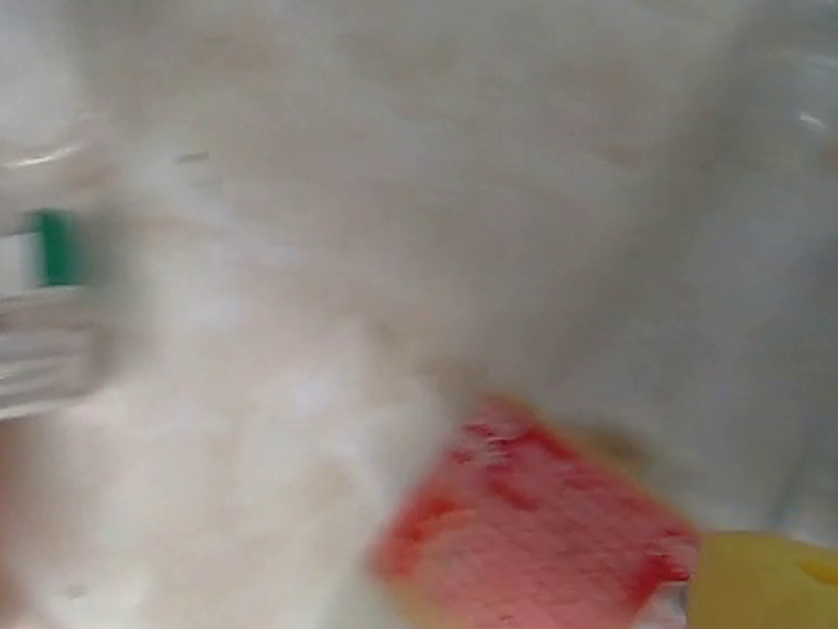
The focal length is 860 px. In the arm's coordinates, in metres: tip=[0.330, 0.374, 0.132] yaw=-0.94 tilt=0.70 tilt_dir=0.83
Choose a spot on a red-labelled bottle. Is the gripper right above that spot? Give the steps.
Red-labelled bottle: at (545, 577)
Where the gripper would land: (381, 522)
Gap right in the image ≈ 0.029 m
Gap up in the image ≈ -0.008 m
Image right, in the arm's axes = (cos(yaw), sin(yaw)) = (cos(-0.94), sin(-0.94)) = (0.590, -0.808)
Image up, in the arm's axes = (-sin(yaw), cos(yaw)) = (0.808, 0.590)
Move = gap right * image right + gap up * image up = 0.029 * (0.590, -0.808) + (-0.008) * (0.808, 0.590) = (0.011, -0.028) m
Goal = tip + move = (0.330, 0.374) + (0.011, -0.028) = (0.341, 0.346) m
Distance to move = sqrt(0.011^2 + (-0.028)^2) = 0.030 m
Lined up (within 0.02 m)? 0.030 >= 0.02, so no
